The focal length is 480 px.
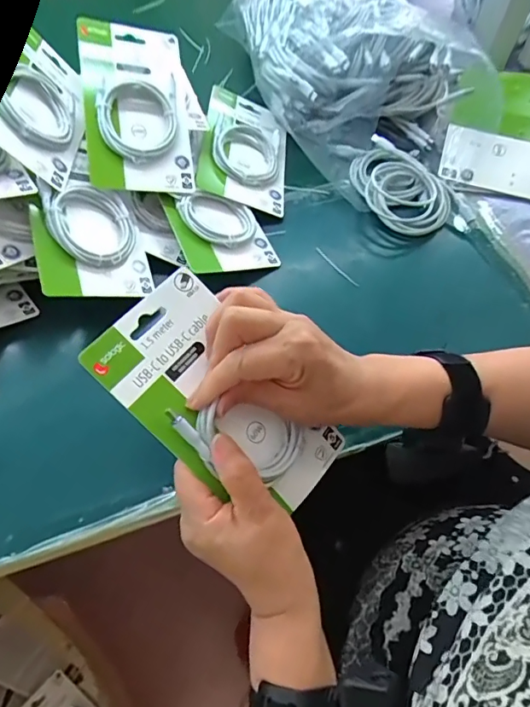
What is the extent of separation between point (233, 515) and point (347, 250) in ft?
1.10

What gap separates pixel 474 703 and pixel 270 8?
72.2cm

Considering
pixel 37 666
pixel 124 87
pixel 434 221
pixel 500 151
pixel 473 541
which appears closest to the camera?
pixel 473 541

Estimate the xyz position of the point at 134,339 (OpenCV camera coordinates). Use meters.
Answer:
(-0.086, -0.009, 0.316)

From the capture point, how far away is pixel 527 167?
56.6cm

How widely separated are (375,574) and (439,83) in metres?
0.58

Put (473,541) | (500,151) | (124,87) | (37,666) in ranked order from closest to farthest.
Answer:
(473,541) → (124,87) → (500,151) → (37,666)

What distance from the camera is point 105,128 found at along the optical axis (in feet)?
1.53

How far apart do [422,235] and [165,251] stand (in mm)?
279

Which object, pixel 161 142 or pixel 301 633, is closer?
pixel 301 633

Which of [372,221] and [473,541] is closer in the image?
[473,541]

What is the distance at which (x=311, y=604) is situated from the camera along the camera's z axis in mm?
305

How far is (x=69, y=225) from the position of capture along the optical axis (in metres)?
0.45

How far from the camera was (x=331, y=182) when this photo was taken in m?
0.56

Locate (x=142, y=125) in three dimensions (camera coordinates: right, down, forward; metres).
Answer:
(-0.122, -0.228, 0.484)

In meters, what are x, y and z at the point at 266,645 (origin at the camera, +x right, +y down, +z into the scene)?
(0.001, 0.180, 0.298)

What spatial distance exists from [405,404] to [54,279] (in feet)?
1.00

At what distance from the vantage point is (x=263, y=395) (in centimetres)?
31.3

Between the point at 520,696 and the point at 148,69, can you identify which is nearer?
the point at 520,696

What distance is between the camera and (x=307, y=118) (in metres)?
0.58

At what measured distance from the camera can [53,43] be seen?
0.85 m

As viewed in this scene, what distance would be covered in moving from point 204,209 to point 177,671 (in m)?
0.90

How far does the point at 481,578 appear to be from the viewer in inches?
11.98
